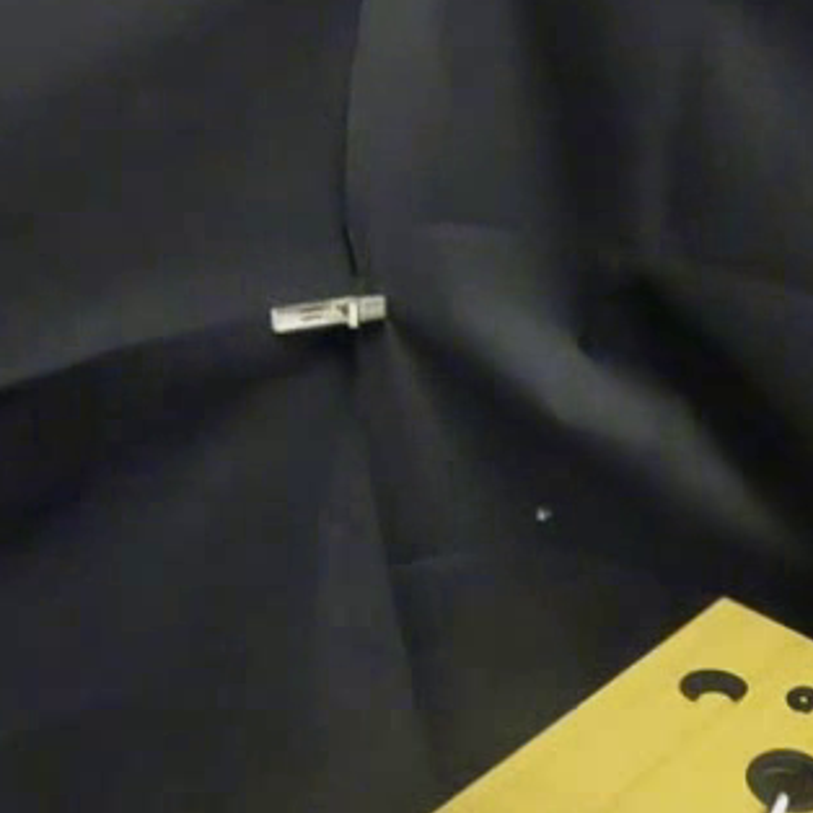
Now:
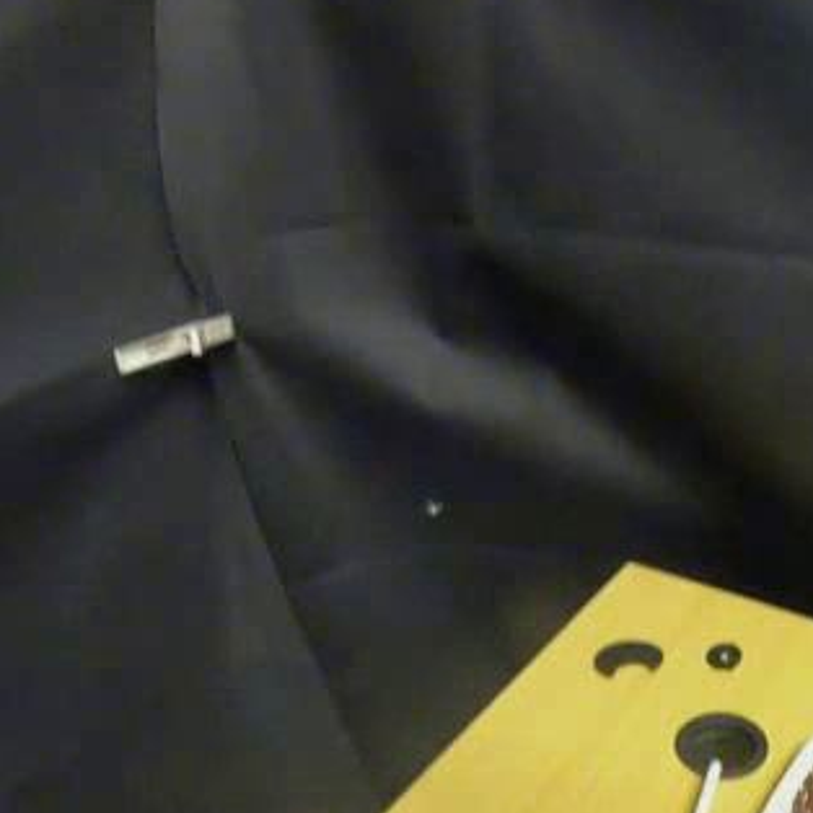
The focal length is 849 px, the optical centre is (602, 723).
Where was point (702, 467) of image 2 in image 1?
[811, 516]
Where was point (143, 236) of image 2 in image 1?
[316, 205]
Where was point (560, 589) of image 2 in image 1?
[654, 610]
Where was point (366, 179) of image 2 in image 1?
[543, 189]
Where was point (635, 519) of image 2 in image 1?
[737, 556]
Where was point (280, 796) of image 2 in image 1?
[335, 769]
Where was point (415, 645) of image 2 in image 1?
[496, 645]
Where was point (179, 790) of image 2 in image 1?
[238, 748]
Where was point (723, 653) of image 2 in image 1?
[802, 696]
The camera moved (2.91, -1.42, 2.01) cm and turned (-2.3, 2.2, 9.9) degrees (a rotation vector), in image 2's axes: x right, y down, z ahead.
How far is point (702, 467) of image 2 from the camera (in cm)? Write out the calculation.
Same point in image 1: (811, 516)
Lens distortion: too large to triangulate
Depth by eye ≈ 60.8 cm
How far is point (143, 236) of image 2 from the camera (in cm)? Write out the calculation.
Same point in image 1: (316, 205)
Lens distortion: too large to triangulate
Depth by eye ≈ 49.7 cm
